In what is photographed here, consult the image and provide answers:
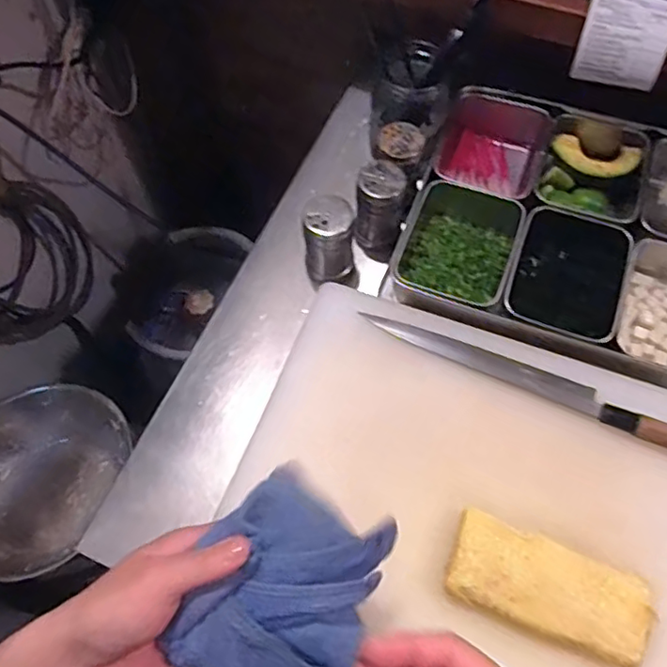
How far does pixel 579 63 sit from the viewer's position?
0.59 metres

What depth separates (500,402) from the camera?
0.54 m

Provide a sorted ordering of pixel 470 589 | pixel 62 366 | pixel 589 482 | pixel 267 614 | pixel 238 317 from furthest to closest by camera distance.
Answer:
pixel 62 366 → pixel 238 317 → pixel 589 482 → pixel 470 589 → pixel 267 614

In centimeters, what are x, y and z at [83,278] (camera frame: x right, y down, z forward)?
(-45.0, -9.9, 105.5)

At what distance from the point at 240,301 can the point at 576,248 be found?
0.37 m

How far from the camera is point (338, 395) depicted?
0.54m

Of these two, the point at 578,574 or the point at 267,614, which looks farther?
the point at 578,574

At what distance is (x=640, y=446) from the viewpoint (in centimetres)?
49.4

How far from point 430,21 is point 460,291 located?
282mm

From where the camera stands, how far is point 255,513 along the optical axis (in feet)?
1.17

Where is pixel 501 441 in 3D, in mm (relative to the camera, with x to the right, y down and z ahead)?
(150, 96, 525)

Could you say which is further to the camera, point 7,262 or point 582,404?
point 7,262

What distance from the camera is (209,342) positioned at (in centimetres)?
61.5

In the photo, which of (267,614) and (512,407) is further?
(512,407)

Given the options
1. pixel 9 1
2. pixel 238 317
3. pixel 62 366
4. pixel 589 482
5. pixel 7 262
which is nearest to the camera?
pixel 589 482

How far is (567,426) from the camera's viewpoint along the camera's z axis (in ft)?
1.70

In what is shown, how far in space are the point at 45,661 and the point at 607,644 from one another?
0.38 meters

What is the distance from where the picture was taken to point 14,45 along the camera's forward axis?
84.3 cm

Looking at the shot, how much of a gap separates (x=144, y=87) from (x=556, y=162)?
2.243 ft

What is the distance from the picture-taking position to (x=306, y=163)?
719 millimetres

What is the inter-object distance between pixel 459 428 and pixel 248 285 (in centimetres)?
27.2

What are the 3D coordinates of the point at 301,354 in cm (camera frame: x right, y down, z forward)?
(-3.0, 2.0, 54.5)

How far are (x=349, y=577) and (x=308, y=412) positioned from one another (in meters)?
0.18
